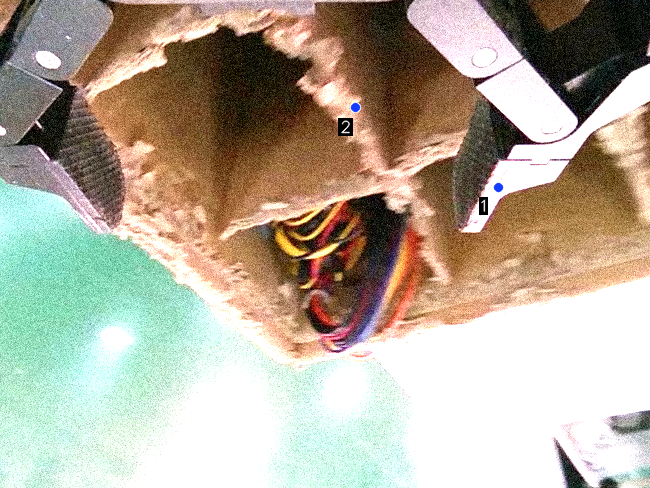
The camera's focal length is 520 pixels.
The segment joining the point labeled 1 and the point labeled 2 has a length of 0.092 m.
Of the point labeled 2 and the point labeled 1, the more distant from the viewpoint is the point labeled 2.
